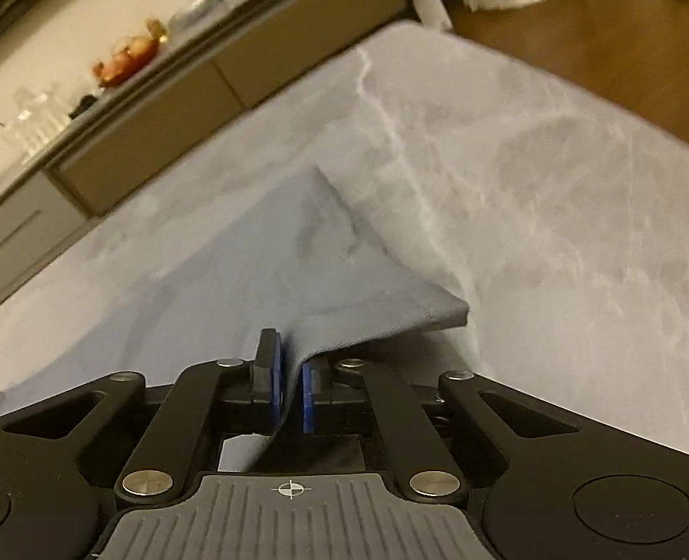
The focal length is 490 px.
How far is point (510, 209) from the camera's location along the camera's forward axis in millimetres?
241

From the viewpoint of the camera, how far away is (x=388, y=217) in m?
0.282

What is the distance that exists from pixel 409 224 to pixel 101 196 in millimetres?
1284

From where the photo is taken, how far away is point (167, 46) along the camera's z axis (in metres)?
1.221

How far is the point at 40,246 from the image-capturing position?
1.333 meters

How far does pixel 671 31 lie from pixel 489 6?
63.9 centimetres

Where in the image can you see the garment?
(261, 264)

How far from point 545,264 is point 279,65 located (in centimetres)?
120.8

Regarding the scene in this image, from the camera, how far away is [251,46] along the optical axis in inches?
46.45

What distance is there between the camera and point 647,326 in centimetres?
16.7

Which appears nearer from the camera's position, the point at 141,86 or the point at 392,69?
the point at 392,69

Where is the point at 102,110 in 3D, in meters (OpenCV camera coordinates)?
(-0.669, -0.464, 1.169)

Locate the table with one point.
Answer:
[580, 212]

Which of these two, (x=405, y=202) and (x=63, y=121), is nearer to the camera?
(x=405, y=202)

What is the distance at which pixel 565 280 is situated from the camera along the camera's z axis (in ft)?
0.654

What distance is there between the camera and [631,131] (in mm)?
229

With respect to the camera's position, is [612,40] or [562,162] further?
[612,40]

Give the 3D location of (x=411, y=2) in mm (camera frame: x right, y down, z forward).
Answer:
(227, -851, 1327)

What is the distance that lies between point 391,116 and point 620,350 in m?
0.250
